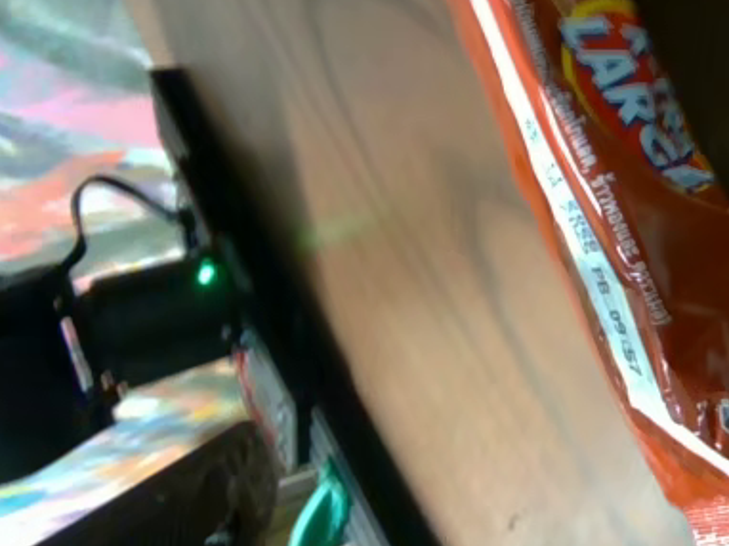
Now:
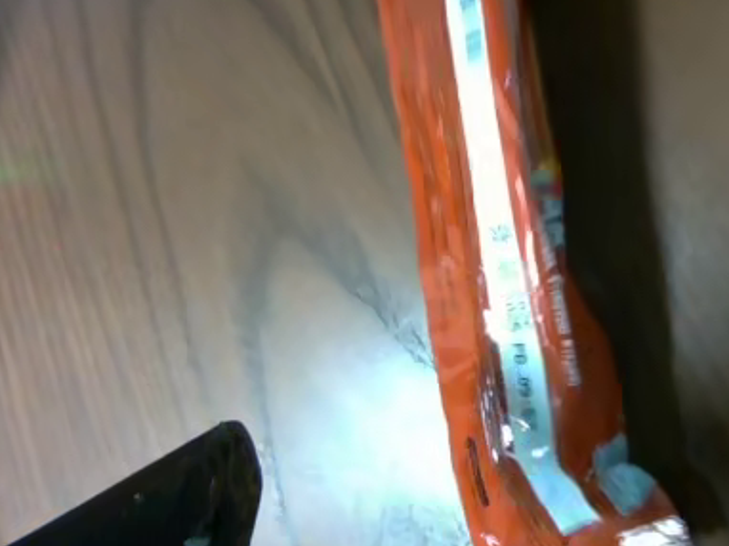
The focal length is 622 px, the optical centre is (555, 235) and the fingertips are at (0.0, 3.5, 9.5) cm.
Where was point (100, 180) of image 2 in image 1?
[363, 209]
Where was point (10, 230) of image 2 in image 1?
[346, 274]
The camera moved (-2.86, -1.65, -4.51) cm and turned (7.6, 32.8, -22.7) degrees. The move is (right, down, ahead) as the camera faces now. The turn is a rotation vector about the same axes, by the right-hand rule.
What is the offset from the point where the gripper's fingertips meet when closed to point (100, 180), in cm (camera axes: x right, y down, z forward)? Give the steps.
Same point in image 1: (363, 209)
Lens distortion: small
Without the rotation = (363, 209) rotated by (-7.6, -32.8, 22.7) degrees = (-143, 101)
Parallax in x = -143 - 100 = -243 px
Pixels from centre = -143 - 555 = -698 px
Depth = (focal length × move right - pixels from centre × move ahead) / parallax = (622 × (-2.86) - (-698) × (-4.51)) / (-243) = (-1778.92 - 3147.98) / (-243) = -4926.9 / (-243) = 20.3 cm
Right of the camera ≈ -15.1 cm
Down from the camera ≈ -1.8 cm
From the fingertips = (right, down, depth) - fingertips = (-15.1, -1.8, 20.3) - (0.0, 3.5, 9.5) = (-15.1, -5.3, 10.8) cm
Between the fingers? no
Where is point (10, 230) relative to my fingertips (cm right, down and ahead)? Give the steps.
Same point in image 1: (346, 274)
Lens distortion: small
Without the rotation = (346, 274) rotated by (-7.6, -32.8, 22.7) degrees = (-236, 174)
Parallax in x = -236 - 10 = -246 px
Pixels from centre = -236 - 555 = -791 px
Depth = (focal length × move right - pixels from centre × move ahead) / parallax = (622 × (-2.86) - (-791) × (-4.51)) / (-246) = (-1778.92 - 3567.41) / (-246) = -5346.33 / (-246) = 21.7 cm
Right of the camera ≈ -19.3 cm
Down from the camera ≈ -0.2 cm
From the fingertips = (right, down, depth) - fingertips = (-19.3, -0.2, 21.7) - (0.0, 3.5, 9.5) = (-19.3, -3.7, 12.2) cm
Between the fingers? no
